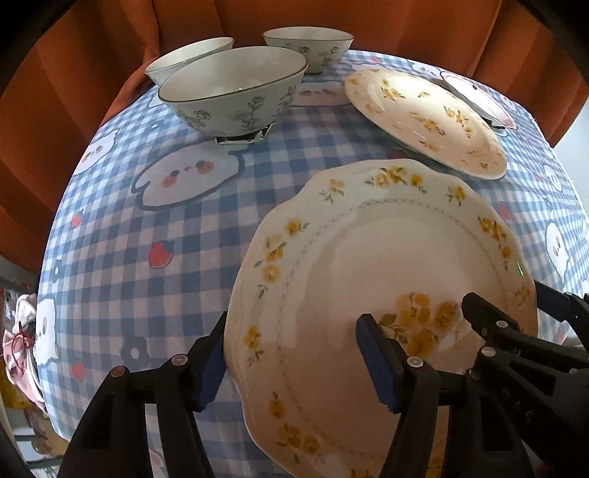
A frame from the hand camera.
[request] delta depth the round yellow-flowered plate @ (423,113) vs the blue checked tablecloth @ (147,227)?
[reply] 0.054 m
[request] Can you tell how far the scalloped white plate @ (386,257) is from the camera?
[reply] 0.137 m
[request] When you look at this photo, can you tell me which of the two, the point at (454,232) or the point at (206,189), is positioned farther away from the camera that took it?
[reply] the point at (206,189)
